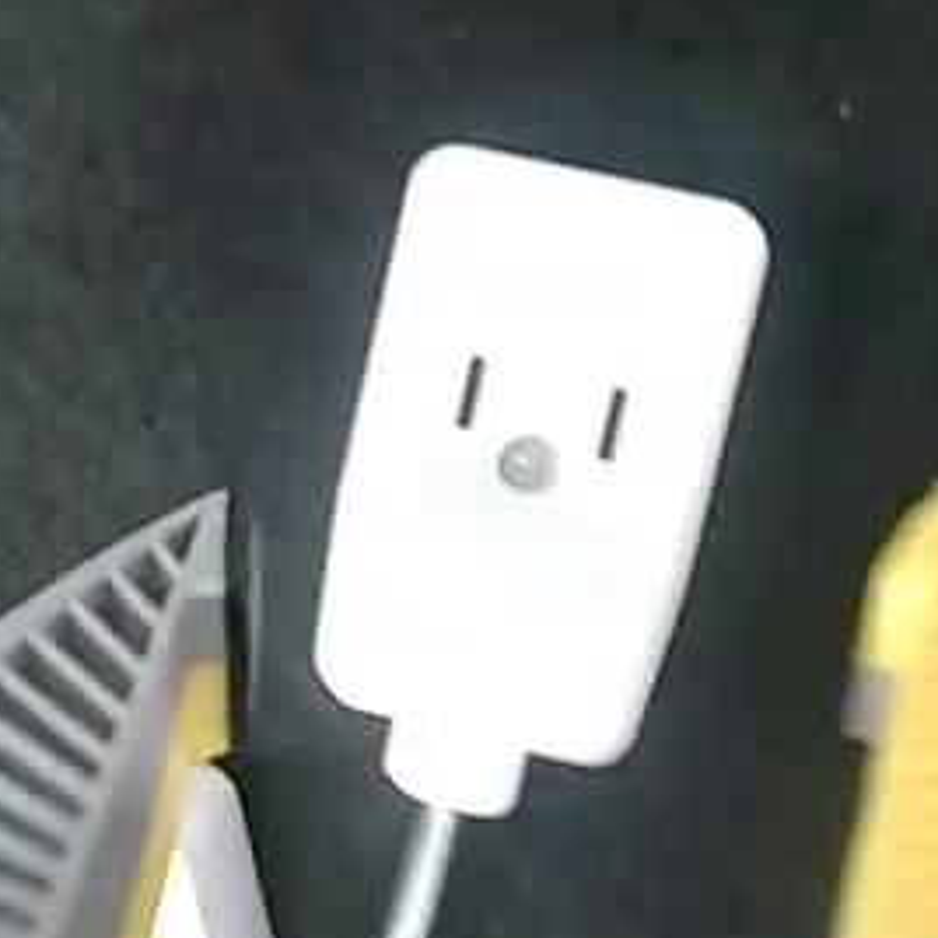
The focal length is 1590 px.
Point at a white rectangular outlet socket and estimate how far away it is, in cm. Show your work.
Pixel: (561, 337)
Edge pixels: (444, 802), (600, 177)
Size in the image = √((600 - 444)² + (802 - 177)²) = 644 px
Actual size ≈ 5.4 cm
Distance from the camera = focal length × actual size / size in the image = 1590 × 5.4 / 644 = 13.3 cm
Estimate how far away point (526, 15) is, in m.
0.153
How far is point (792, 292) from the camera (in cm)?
15.1
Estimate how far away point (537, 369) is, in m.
0.129
